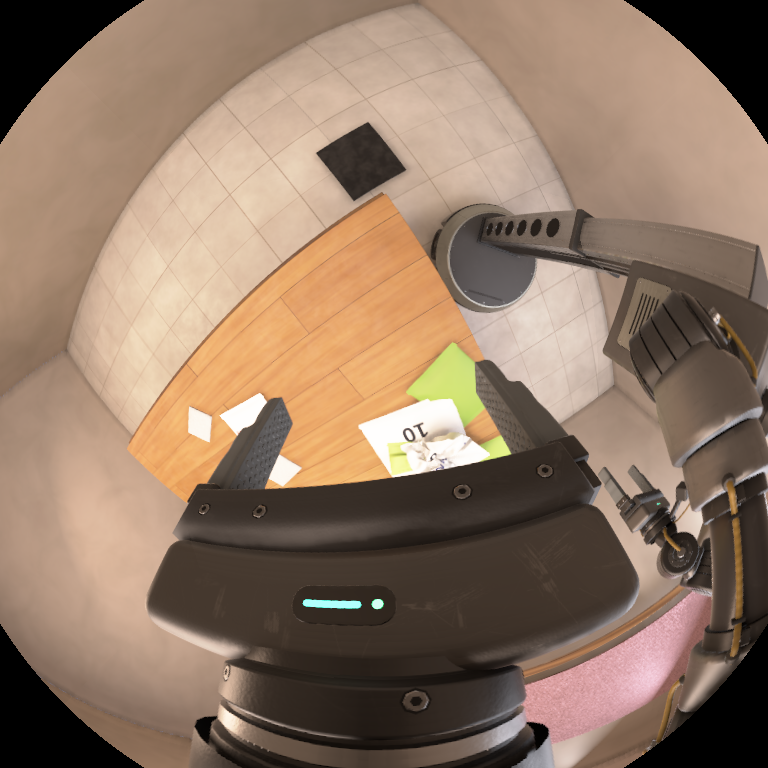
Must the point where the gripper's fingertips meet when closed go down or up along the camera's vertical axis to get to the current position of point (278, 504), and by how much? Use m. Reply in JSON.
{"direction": "down", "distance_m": 0.025}

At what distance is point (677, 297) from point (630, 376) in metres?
2.132

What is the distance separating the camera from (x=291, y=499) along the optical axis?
0.206ft

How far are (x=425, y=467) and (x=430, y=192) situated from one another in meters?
1.316

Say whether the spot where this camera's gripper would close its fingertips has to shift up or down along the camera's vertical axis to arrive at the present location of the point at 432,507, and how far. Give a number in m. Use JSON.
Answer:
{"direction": "down", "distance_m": 0.020}

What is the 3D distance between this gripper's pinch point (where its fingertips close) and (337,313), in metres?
0.648

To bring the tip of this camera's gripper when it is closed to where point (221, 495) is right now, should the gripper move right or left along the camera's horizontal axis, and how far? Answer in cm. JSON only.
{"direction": "left", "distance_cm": 4.5}

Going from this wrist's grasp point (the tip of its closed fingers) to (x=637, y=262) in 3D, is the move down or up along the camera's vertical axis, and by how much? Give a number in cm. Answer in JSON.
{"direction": "up", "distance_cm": 19.8}

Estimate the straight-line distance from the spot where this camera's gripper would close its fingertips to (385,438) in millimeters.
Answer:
831

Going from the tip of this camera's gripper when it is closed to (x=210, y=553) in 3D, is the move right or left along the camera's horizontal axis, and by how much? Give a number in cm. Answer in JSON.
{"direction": "left", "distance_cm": 3.8}

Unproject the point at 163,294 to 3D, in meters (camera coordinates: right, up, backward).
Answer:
(-1.428, 0.580, -1.295)

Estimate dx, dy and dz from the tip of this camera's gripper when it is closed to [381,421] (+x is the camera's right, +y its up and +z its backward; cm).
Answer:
(-0.5, -12.3, -78.2)

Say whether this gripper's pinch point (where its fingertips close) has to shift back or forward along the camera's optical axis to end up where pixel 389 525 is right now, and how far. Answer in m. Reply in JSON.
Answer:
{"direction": "back", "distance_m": 0.101}

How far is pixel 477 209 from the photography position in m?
1.018

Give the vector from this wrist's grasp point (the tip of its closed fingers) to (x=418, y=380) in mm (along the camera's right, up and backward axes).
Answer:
(113, 17, -710)

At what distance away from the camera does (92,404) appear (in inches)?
59.18

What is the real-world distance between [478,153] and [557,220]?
0.934 metres

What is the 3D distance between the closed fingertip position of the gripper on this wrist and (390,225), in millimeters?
647

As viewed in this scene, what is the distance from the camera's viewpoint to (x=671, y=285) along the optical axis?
208mm

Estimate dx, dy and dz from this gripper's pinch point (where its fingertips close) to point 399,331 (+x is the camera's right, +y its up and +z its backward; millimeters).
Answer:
(49, 160, -636)
